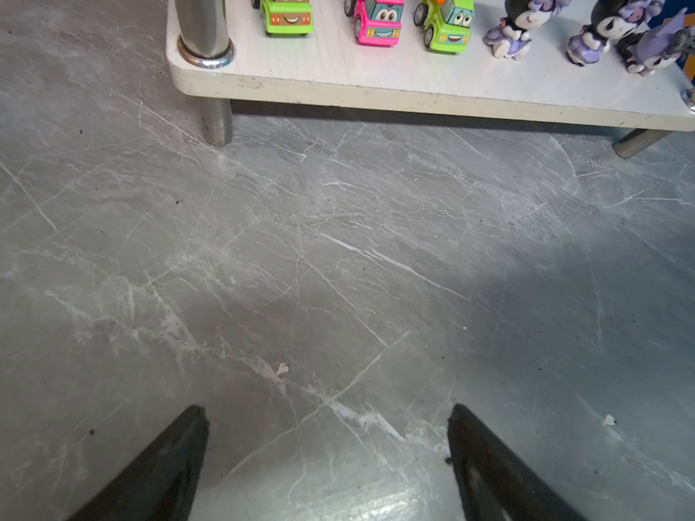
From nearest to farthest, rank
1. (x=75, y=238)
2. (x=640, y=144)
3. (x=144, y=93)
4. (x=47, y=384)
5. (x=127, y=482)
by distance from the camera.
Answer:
(x=127, y=482), (x=47, y=384), (x=75, y=238), (x=144, y=93), (x=640, y=144)

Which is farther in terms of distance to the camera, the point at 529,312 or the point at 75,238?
the point at 529,312

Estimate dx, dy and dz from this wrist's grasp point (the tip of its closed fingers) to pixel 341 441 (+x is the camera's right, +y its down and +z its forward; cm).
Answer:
(0.2, 5.1, 7.8)

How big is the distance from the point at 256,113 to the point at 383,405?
0.749 ft

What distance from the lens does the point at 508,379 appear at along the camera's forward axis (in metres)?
0.22

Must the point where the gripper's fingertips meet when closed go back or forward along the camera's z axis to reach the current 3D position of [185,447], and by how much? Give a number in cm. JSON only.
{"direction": "back", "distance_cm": 2.1}

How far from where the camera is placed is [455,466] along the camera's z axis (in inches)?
3.82

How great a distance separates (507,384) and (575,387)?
0.06 metres

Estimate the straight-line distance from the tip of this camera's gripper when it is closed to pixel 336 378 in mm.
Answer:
92

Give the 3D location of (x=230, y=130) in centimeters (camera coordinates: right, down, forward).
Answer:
(-8.7, -9.0, 20.9)

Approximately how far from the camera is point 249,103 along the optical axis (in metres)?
0.24

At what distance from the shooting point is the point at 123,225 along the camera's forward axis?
17.6 centimetres

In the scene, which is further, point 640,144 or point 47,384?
point 640,144

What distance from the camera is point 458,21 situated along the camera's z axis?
0.20m

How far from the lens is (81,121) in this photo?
0.625ft

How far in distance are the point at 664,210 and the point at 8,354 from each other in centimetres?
58.6

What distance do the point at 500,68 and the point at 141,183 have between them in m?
0.28

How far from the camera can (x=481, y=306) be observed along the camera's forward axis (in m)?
0.24

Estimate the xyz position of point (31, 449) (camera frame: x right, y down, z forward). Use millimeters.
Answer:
(-152, 85, 131)

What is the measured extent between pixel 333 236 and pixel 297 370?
0.300 feet

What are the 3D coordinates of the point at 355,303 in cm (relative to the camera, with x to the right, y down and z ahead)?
(0.5, 2.8, 20.6)

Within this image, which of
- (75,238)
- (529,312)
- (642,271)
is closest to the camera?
(75,238)

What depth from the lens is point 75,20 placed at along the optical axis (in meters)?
0.22

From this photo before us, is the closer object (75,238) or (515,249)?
(75,238)

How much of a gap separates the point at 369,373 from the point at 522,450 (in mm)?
116

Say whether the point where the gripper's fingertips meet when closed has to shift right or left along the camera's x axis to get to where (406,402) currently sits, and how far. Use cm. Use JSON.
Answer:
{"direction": "right", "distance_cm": 4.4}

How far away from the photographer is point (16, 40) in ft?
0.64
